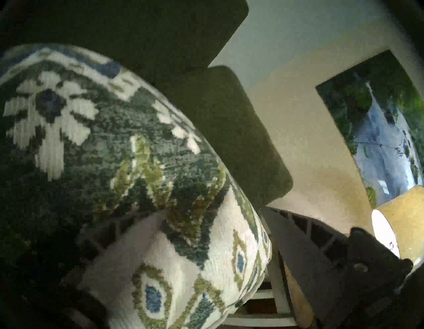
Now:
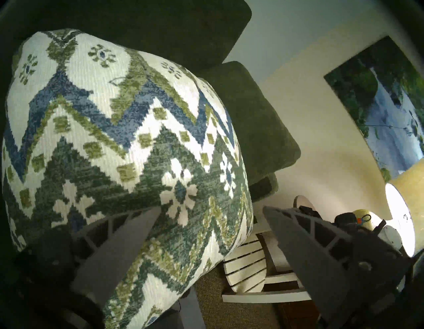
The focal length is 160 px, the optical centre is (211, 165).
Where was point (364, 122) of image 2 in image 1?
[353, 139]
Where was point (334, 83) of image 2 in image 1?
[326, 95]
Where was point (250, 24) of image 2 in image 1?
[244, 24]
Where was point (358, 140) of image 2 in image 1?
[346, 157]
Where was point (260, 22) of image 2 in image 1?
[254, 23]
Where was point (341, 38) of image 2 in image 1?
[338, 48]
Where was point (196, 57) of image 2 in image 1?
[176, 56]
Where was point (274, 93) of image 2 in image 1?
[262, 100]
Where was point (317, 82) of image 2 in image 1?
[307, 93]
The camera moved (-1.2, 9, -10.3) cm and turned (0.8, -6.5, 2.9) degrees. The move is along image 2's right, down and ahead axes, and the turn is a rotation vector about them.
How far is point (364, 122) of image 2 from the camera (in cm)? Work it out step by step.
Match in image 1: (353, 139)
Lens distortion: too large to triangulate
Estimated depth ≈ 101.5 cm
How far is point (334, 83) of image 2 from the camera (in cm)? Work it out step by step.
Match in image 1: (326, 95)
Lens distortion: too large to triangulate
Estimated depth ≈ 114.3 cm
